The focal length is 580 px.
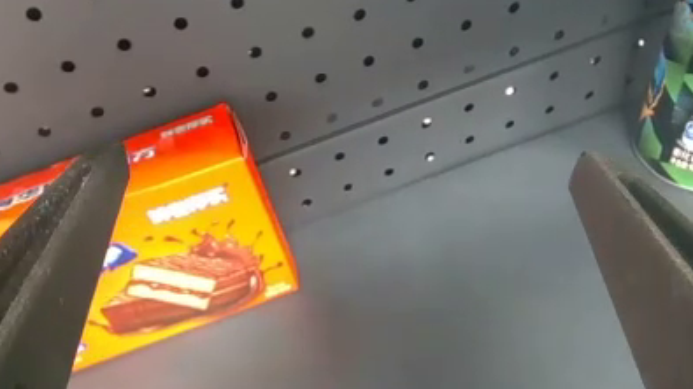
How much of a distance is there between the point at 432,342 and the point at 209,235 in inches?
4.60

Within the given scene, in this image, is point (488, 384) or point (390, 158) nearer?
point (488, 384)

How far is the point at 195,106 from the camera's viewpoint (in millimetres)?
261

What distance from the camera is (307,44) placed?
0.259 metres

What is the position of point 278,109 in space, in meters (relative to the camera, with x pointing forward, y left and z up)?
(0.278, 0.034, 0.041)

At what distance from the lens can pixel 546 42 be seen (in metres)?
0.302

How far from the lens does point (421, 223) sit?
32.4cm

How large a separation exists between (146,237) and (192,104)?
64 millimetres

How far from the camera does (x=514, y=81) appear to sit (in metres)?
0.313

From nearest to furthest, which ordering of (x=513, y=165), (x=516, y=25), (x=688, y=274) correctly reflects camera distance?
(x=688, y=274)
(x=516, y=25)
(x=513, y=165)

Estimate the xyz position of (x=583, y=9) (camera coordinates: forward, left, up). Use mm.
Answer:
(295, -116, 91)

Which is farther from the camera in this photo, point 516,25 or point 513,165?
point 513,165

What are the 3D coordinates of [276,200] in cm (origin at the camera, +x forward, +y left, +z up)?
(31.8, 4.0, -0.3)

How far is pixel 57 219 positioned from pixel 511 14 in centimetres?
24.6

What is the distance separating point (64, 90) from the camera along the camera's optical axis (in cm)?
23.4

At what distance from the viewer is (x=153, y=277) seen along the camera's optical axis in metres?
0.266

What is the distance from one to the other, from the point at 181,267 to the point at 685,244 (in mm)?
218

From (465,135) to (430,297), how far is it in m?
0.095

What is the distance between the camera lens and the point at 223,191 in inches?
9.54

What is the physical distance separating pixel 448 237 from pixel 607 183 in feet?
0.669

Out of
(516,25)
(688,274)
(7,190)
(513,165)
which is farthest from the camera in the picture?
(513,165)

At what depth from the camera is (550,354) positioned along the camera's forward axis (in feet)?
0.875
